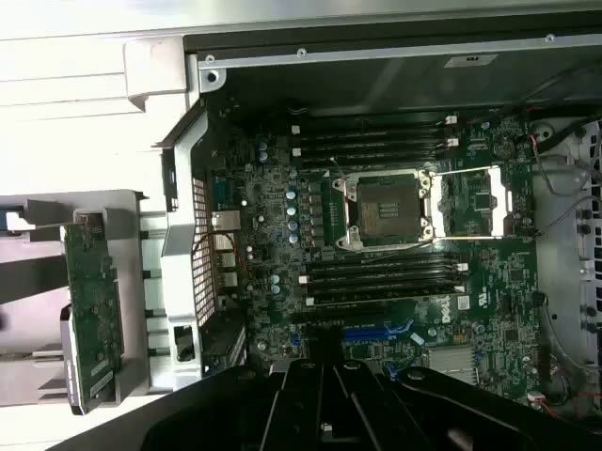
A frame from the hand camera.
Work out whether the gpu at [92, 311] or the surface at [197, 336] is the more distant one. Answer in a sentence.
Answer:
Between the gpu at [92, 311] and the surface at [197, 336], the greater distance from the camera belongs to the gpu at [92, 311].
does the surface at [71, 45] exceed 600 mm in distance from the camera
Answer:
no
please estimate depth for the surface at [31, 33]
No need to be exact. Answer in a sentence.
Answer:
The photo places the surface at [31, 33] at a depth of 365 mm.
Range to the surface at [537, 287]? No need to be exact. Answer in a sentence.
Answer:
Measured from the camera, the surface at [537, 287] is 358 mm away.
Of the two, the surface at [403, 54] and the surface at [106, 308], which one is farther back? Answer in a sentence.
Answer:
Between the surface at [106, 308] and the surface at [403, 54], the one that lies farther from the camera is the surface at [106, 308].
